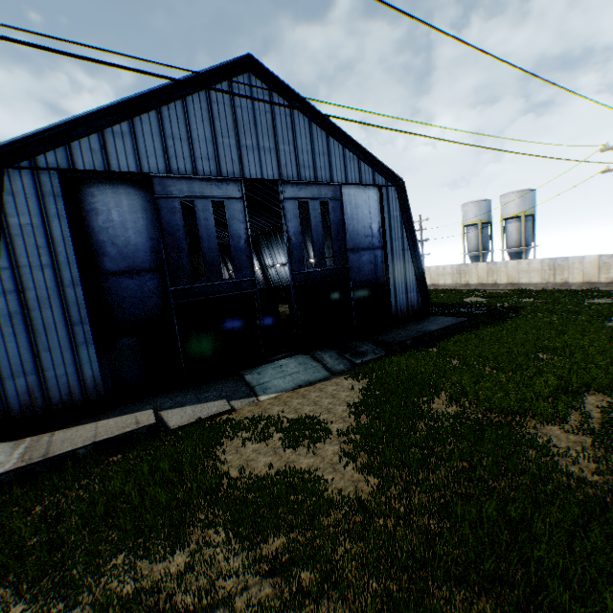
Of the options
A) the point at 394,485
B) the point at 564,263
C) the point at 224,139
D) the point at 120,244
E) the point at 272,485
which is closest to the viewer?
the point at 394,485

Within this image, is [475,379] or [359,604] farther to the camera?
[475,379]

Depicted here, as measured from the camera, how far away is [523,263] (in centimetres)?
3675

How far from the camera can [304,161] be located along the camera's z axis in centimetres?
1902

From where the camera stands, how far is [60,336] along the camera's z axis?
1317cm

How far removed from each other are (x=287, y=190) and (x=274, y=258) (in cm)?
2734

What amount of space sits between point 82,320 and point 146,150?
8.36 m

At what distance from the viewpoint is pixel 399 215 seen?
23.7 meters

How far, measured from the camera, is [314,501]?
7.77 metres

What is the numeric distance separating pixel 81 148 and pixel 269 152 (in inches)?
357

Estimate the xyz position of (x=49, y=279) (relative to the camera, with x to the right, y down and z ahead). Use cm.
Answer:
(-1080, -115, 1288)

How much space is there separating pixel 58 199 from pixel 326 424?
1440 cm

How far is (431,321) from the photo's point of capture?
23953 millimetres

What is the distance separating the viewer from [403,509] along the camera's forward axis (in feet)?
24.5

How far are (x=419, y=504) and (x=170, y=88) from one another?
19.3 metres

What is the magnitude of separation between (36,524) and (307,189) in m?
18.5

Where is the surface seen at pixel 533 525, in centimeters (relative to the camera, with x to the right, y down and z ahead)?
(461, 444, 621)

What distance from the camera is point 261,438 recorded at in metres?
11.4

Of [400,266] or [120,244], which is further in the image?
[400,266]

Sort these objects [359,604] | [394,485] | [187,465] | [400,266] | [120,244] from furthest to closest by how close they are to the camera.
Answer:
[400,266]
[120,244]
[187,465]
[394,485]
[359,604]

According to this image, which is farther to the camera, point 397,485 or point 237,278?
point 237,278

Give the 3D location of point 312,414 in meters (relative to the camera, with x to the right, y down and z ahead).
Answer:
(0.26, 4.47, 12.73)

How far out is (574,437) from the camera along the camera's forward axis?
9.37 metres
